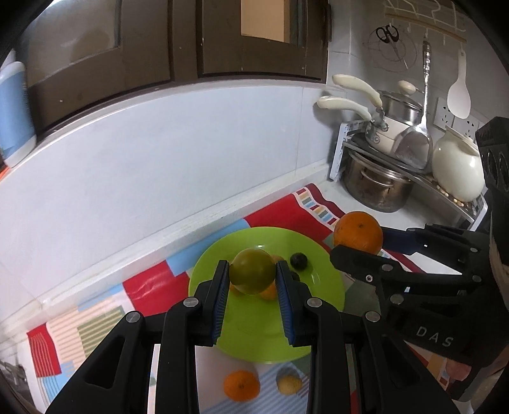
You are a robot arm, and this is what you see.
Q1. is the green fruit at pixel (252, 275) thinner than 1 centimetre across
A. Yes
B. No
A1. B

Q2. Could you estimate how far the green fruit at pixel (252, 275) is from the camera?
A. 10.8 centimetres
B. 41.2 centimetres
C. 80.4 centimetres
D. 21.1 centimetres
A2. A

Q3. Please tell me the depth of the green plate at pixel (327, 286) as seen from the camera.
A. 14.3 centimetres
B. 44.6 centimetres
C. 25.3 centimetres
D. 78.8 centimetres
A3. C

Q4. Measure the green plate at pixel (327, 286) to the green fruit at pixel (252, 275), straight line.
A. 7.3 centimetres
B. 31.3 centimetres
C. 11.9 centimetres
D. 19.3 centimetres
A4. D

